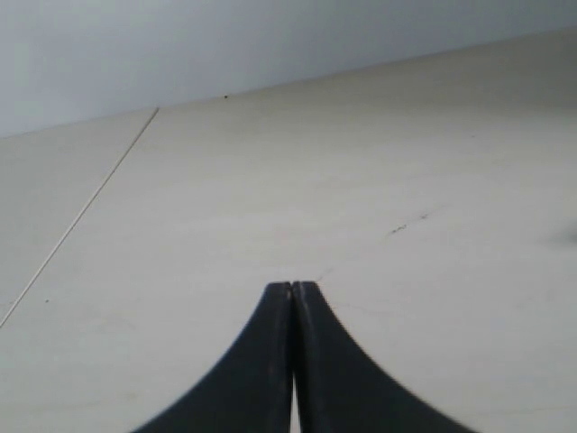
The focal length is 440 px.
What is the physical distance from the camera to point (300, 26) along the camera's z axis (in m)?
0.622

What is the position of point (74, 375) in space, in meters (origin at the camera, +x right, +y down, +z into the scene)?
(-0.160, 0.135, 0.339)

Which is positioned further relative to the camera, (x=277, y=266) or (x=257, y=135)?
(x=257, y=135)

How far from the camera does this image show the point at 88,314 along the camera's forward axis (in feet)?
1.271

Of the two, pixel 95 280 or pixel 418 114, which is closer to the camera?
pixel 95 280

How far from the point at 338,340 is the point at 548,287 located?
27.2 centimetres

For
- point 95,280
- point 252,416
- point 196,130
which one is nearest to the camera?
point 252,416

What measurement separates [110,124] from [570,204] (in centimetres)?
64.6

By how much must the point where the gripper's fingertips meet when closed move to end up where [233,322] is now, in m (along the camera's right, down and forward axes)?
(-0.042, 0.065, 0.221)

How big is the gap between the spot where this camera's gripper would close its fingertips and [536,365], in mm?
212

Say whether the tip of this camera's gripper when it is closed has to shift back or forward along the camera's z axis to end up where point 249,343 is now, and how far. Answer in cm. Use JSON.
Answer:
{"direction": "back", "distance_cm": 3.4}

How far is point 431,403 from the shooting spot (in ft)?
0.848

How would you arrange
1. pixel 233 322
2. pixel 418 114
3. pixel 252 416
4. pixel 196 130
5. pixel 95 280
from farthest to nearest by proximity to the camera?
pixel 196 130, pixel 418 114, pixel 95 280, pixel 233 322, pixel 252 416

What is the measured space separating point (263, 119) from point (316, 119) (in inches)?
3.14

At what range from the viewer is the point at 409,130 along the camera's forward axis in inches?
19.40

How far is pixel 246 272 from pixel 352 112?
0.899 feet

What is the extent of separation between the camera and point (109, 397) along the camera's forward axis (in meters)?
0.316

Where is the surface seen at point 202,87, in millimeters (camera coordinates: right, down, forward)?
(-132, -170, 696)

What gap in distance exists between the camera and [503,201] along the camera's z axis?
1.217 feet

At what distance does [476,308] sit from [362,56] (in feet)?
1.439

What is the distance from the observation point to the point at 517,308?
0.292 metres

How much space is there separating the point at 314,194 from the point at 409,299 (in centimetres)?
15.9

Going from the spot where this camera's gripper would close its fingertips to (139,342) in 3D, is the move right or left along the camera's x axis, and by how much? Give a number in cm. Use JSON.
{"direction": "left", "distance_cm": 11.7}

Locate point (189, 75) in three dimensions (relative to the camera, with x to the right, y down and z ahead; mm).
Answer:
(-149, -186, 685)

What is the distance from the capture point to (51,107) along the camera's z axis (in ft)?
2.453

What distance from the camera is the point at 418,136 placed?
479 mm

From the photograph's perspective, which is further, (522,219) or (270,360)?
(522,219)
